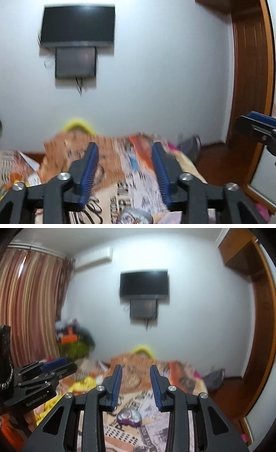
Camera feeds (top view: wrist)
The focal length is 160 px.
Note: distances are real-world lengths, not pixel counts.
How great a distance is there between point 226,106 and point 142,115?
1.345 meters

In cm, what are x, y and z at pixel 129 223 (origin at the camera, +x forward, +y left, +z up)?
(34.4, 1.7, -29.6)

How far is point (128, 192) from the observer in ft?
1.657

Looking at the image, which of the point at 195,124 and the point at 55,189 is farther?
the point at 195,124

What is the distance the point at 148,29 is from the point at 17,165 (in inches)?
67.81

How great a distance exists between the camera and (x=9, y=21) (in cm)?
103.2

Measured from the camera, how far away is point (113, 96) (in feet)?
5.173

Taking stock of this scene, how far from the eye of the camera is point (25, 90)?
4.175 ft

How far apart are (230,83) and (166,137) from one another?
4.068 feet

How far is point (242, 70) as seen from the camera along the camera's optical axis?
177.9cm

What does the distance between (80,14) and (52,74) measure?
0.647 metres

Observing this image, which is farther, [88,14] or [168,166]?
[88,14]

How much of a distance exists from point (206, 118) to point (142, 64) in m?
1.145

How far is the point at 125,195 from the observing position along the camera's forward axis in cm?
48.3

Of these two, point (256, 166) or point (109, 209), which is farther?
point (256, 166)

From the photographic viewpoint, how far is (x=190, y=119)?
1951 millimetres

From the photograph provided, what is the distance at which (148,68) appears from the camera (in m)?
1.628

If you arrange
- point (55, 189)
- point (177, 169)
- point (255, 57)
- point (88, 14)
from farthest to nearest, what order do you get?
1. point (255, 57)
2. point (88, 14)
3. point (177, 169)
4. point (55, 189)

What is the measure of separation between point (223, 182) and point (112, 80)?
1.594 m

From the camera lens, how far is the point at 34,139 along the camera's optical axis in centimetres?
139.7

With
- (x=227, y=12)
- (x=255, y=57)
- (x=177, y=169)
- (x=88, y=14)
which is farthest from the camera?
(x=227, y=12)

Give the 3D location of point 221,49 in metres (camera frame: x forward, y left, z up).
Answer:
(1.890, -1.187, 0.858)

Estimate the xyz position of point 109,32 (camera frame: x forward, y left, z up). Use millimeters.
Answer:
(1362, 267, 760)
